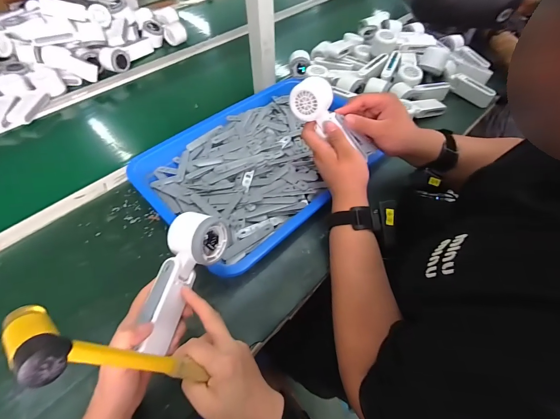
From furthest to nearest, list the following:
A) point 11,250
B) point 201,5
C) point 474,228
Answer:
point 201,5
point 11,250
point 474,228

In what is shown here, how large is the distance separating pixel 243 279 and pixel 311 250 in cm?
12.1

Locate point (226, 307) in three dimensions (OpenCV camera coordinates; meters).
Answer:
(-0.078, 0.142, 0.423)

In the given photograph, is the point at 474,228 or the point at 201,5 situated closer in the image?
the point at 474,228

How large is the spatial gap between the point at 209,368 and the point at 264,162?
363 millimetres

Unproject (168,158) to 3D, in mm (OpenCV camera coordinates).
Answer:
(-226, -103, 596)

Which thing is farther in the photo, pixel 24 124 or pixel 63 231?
pixel 24 124

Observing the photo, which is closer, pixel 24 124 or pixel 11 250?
pixel 11 250

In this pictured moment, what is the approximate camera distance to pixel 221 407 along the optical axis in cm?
28.1

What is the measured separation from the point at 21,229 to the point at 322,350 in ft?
1.850

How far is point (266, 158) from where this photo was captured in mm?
553

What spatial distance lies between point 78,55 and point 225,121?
0.491 meters

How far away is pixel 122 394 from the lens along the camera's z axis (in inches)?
11.17

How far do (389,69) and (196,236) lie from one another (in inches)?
25.99

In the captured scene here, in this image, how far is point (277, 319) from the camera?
42.1 centimetres

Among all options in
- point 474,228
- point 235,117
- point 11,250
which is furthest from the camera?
point 235,117

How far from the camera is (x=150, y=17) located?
0.977m

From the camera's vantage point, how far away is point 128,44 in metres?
0.857

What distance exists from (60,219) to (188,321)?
13.79 inches

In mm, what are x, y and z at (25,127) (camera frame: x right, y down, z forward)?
(-608, -197, 699)

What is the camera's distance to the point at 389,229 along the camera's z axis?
44.8 cm

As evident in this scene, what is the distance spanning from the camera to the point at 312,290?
1.487 ft

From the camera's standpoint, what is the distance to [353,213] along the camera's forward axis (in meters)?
0.433
